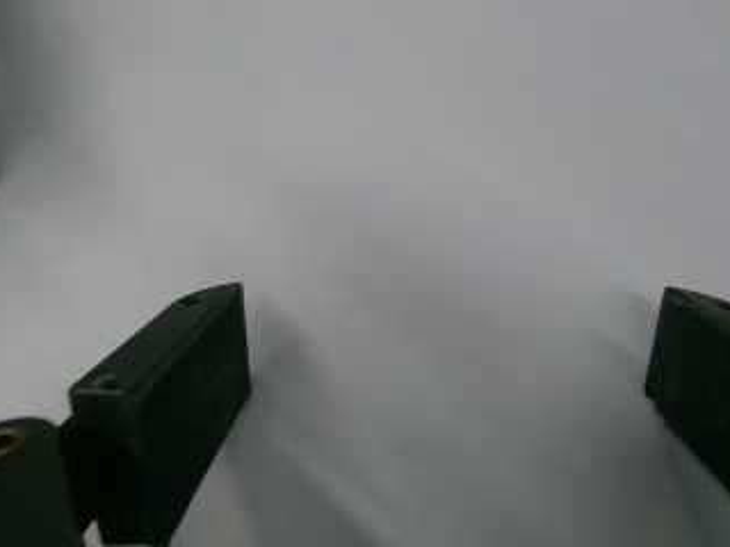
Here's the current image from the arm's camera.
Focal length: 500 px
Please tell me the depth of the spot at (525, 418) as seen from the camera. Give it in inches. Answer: approx. 3.8 inches
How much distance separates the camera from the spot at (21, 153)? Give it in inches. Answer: approx. 5.4 inches
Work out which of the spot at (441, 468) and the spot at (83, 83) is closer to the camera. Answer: the spot at (441, 468)
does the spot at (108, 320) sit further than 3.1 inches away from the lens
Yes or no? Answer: yes
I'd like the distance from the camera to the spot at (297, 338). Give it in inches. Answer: approx. 4.2 inches
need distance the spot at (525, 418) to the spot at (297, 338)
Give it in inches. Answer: approx. 1.9 inches
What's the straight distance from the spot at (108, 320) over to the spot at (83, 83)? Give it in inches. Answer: approx. 3.1 inches
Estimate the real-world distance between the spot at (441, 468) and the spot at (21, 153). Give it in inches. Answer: approx. 5.2 inches
